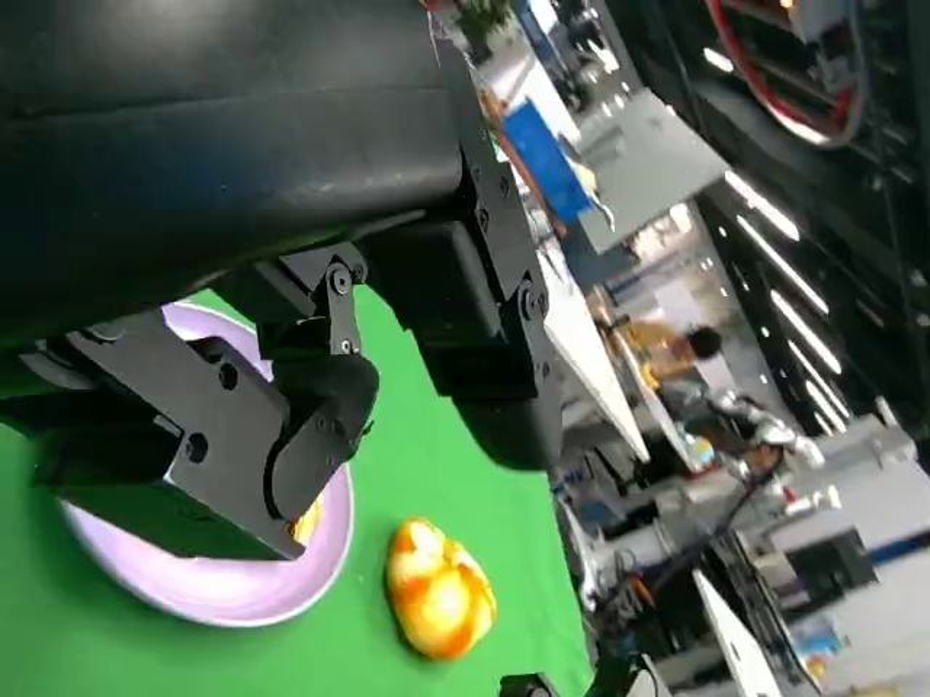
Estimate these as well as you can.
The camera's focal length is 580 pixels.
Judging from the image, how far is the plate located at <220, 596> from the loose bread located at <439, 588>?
approx. 16.3cm
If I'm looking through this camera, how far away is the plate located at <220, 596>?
approx. 29.3cm
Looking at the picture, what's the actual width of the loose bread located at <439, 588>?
approx. 9.2cm
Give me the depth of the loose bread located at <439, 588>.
approx. 40.8cm
